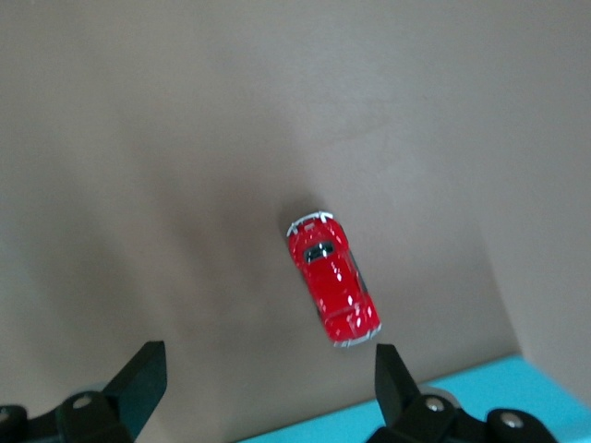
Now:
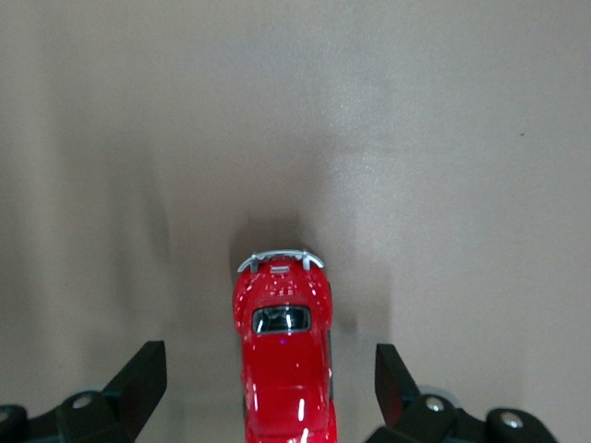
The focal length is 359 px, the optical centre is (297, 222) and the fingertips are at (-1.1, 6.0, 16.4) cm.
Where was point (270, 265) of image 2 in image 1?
[303, 226]
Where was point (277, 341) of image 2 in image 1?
[320, 264]
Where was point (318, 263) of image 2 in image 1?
[329, 216]
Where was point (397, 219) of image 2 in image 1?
[369, 176]
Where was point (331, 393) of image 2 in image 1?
[363, 286]
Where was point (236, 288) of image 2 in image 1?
[289, 246]
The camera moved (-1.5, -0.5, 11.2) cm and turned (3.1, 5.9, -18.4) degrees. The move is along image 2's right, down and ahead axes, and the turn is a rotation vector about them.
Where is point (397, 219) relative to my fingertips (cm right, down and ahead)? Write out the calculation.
In image 1: (369, 176)
Lens distortion: small
Corrected for the turn = (369, 176) rotated by (-3.1, -5.9, 18.4) degrees = (339, 215)
Parallax in x = 339 - 397 = -58 px
Pixels from centre = 339 - 297 = 42 px
Depth = (focal length · move right - pixels from centre · move ahead) / parallax = (359 · (-1.5) - 42 · 11.2) / (-58) = (-538.5 - 470.4) / (-58) = -1008.9 / (-58) = 17.4 cm
Right of the camera = (x - centre x) · depth / focal length = (397 - 297) · 17.4 / 359 = 4.8 cm
Down from the camera = (y - centre y) · depth / focal length = (219 - 222) · 17.4 / 359 = -0.1 cm
Offset = (right, down, depth) - fingertips = (4.8, -0.1, 17.4) - (-1.1, 6.0, 16.4) = (5.9, -6.1, 1.0) cm
Would the fingertips close on that exact spot? no
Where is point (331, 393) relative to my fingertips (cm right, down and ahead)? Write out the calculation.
In image 1: (363, 286)
Lens distortion: small
Corrected for the turn = (363, 286) rotated by (-3.1, -5.9, 18.4) degrees = (300, 317)
Parallax in y = 317 - 393 = -76 px
Pixels from centre = 317 - 222 = 95 px
Depth = (focal length · move down - pixels from centre · move ahead) / parallax = (359 · (-0.5) - 95 · 11.2) / (-76) = (-179.5 - 1064) / (-76) = -1243.5 / (-76) = 16.4 cm
Right of the camera = (x - centre x) · depth / focal length = (331 - 297) · 16.4 / 359 = 1.6 cm
Down from the camera = (y - centre y) · depth / focal length = (393 - 222) · 16.4 / 359 = 7.8 cm
Offset = (right, down, depth) - fingertips = (1.6, 7.8, 16.4) - (-1.1, 6.0, 16.4) = (2.7, 1.8, 0.0) cm
Would the fingertips close on that exact spot? no
